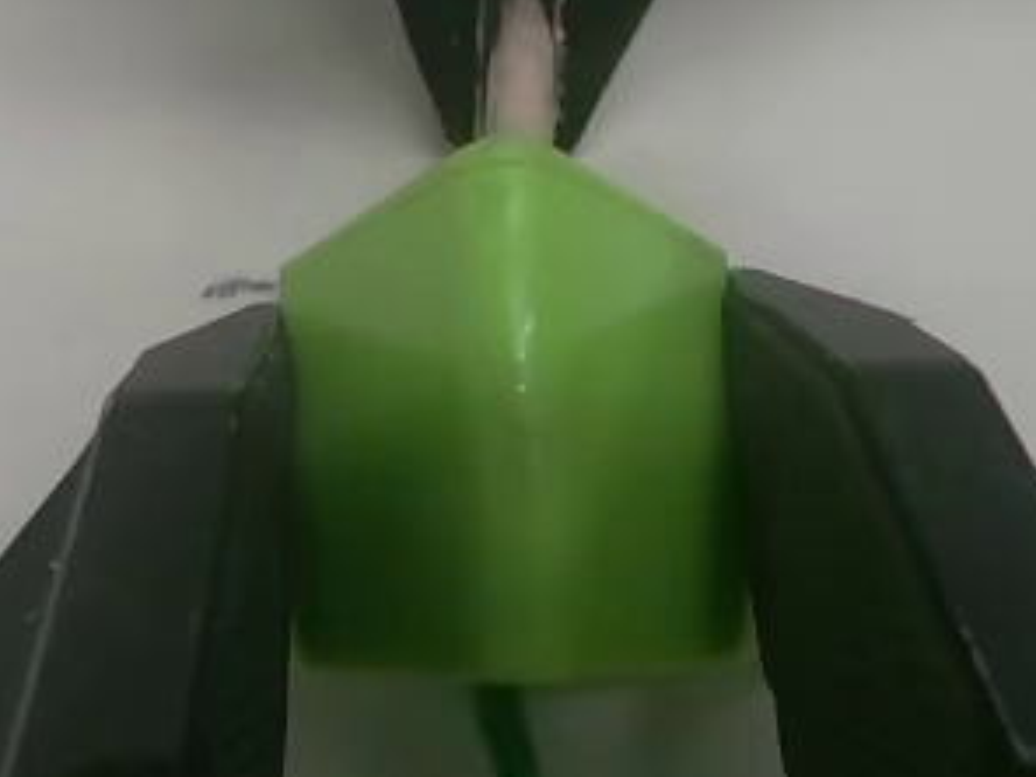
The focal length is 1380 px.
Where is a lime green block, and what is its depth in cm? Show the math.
Pixel: (505, 334)
Endpoints: (498, 141), (523, 679)
Size in pixels = sqrt((523 - 498)^2 + (679 - 141)^2) = 539 px
Actual size: about 3.3 cm
Depth = focal length * actual size / size in pixels = 1380 * 3.3 / 539 = 8.4 cm
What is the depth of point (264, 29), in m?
0.112
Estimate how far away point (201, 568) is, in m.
0.064
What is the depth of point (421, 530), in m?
0.082
